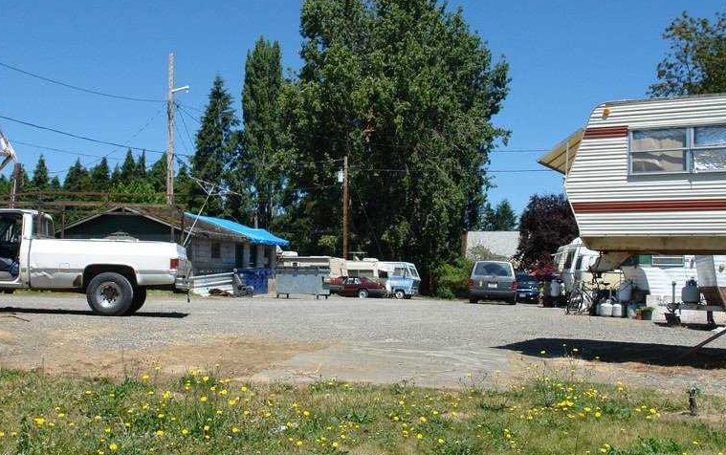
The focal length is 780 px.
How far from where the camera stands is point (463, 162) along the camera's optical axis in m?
44.9

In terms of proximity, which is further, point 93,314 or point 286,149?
point 286,149

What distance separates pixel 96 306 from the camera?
1580 centimetres

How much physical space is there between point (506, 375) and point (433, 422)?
11.6ft

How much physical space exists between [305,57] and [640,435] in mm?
40710

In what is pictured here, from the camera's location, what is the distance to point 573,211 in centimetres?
1256

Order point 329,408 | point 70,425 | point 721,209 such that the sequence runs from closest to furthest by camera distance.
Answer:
point 70,425
point 329,408
point 721,209

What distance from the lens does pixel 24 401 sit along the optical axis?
6.73 metres

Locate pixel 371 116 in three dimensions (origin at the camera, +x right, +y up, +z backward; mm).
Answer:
(465, 6109, -42571)

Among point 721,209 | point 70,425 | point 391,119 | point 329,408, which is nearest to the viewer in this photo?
point 70,425

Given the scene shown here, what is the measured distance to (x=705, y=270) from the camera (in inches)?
671

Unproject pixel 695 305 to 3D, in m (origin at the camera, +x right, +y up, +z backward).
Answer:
(7.75, -1.80, -18.55)

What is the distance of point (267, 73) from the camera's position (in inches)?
2190

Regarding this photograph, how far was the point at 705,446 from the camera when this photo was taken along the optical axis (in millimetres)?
6218

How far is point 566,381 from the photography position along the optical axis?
891 centimetres

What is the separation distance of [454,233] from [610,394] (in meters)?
39.0

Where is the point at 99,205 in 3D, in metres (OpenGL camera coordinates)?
(-8.73, 0.75, -25.73)

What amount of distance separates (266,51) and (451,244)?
800 inches

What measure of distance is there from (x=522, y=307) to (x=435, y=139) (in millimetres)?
15272

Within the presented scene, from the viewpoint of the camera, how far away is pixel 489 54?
48.4 m

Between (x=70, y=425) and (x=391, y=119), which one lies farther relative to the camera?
(x=391, y=119)

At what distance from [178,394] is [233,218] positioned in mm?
50153

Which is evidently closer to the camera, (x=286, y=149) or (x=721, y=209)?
(x=721, y=209)
